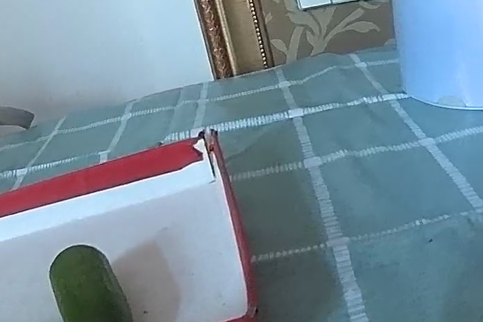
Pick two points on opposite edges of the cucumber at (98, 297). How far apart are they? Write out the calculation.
True span ≈ 3.2 cm
Edge pixels: (61, 316), (120, 287)
Span in the image = √((120 - 61)² + (316 - 287)²) = 66 px
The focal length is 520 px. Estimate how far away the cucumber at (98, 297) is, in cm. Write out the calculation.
Distance = focal length · true span / span in the image = 520 · 3.2 / 66 = 25.2 cm
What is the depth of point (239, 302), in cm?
24.4
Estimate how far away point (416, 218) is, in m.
0.271
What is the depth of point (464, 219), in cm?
25.6
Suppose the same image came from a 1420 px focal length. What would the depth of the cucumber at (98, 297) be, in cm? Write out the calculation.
Distance = focal length · true span / span in the image = 1420 · 3.2 / 66 = 68.8 cm
